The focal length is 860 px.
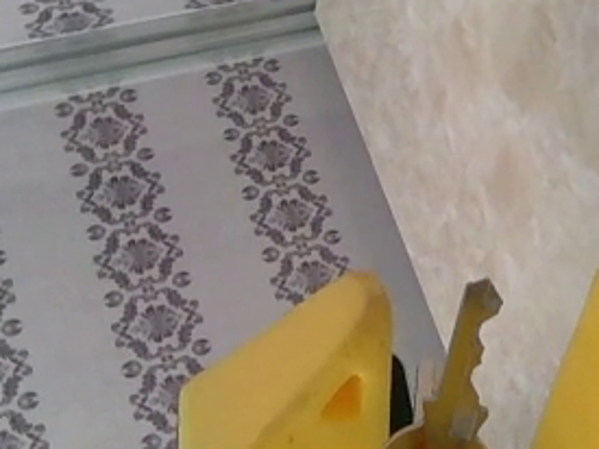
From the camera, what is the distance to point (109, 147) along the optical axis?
770mm

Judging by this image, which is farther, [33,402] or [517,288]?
[33,402]

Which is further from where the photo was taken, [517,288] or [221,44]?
[221,44]

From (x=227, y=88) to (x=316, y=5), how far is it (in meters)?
0.12

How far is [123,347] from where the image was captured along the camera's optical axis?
71.2 cm

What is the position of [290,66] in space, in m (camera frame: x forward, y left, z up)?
(0.814, 0.007, 0.149)

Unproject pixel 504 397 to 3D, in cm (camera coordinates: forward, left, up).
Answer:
(57.2, -13.9, -11.7)

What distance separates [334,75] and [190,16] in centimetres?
14.2

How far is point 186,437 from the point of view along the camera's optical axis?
0.382 feet

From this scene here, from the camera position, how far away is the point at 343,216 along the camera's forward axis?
0.77 m

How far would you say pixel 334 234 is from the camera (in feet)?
2.49

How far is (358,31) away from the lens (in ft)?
2.18

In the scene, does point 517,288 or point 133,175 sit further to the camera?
point 133,175

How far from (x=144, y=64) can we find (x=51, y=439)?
0.33m

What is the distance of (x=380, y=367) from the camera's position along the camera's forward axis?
11.2cm

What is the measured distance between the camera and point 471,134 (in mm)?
507

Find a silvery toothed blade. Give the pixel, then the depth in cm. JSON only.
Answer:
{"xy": [471, 352], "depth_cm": 11.5}

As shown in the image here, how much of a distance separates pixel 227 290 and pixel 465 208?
259mm
